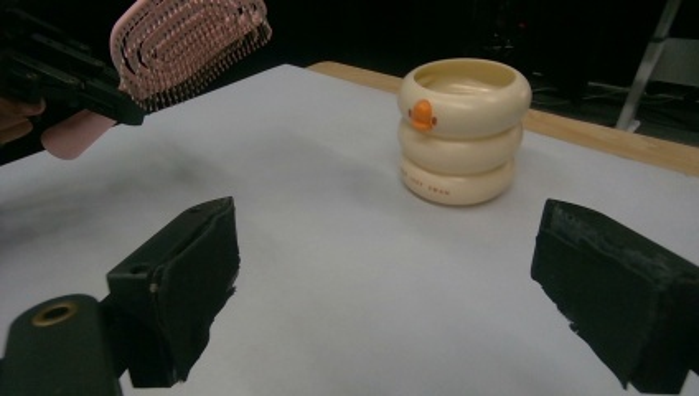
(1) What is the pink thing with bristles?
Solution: It is a hairbrush.
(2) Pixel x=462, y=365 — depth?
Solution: Approximately 201 mm
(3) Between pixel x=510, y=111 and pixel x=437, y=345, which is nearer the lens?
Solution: Pixel x=437, y=345
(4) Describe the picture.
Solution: A wrist camera view shows dark gripper jaws over a white table, with a cream ringed container and a pink hairbrush held by another gripper.
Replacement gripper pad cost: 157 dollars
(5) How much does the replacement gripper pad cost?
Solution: 157 dollars
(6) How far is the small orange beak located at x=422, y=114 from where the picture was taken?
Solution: Approximately 261 mm
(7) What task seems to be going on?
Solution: A robot seems to be moving a hairbrush, perhaps to put it in the cream container.
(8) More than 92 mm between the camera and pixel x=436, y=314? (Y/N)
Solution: Y
